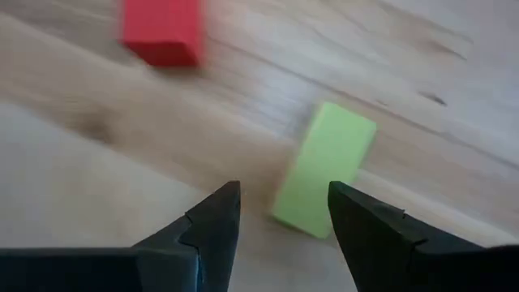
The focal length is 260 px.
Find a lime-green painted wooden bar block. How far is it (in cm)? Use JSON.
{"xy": [323, 165], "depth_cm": 13.0}
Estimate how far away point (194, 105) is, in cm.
13.7
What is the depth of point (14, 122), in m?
0.135
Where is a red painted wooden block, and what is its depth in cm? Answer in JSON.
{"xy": [162, 29], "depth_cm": 11.0}
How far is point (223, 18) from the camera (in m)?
0.138
